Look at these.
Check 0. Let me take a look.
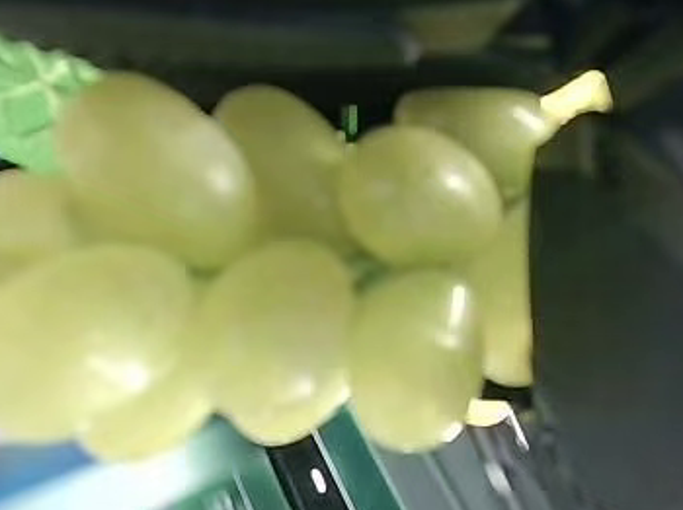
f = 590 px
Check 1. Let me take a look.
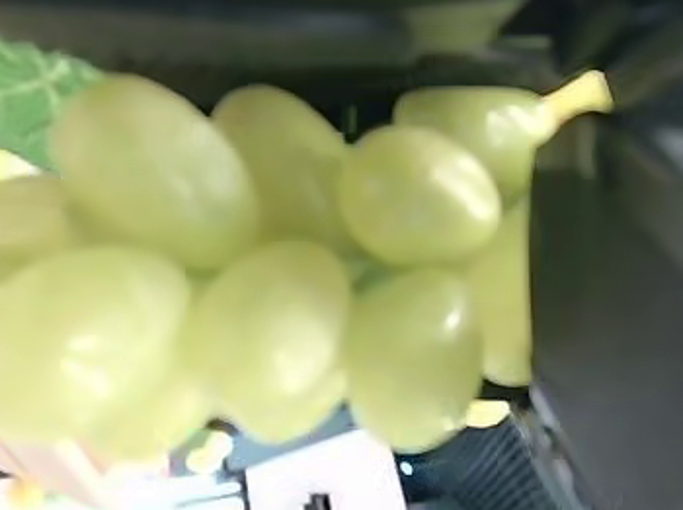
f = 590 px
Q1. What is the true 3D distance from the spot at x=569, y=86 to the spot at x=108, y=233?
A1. About 5.7 cm.

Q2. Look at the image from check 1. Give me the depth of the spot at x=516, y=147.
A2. I'd estimate 7.4 cm.

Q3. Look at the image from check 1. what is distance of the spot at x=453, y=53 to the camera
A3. I'd say 6.6 cm.

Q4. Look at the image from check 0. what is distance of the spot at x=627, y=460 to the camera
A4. It's roughly 6.3 cm from the lens.

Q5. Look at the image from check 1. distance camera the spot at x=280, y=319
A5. It's roughly 6.9 cm from the lens.

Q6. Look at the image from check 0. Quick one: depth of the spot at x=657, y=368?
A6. 5.7 cm or so.

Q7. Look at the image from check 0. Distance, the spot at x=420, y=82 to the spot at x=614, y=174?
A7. Somewhere around 2.6 cm.

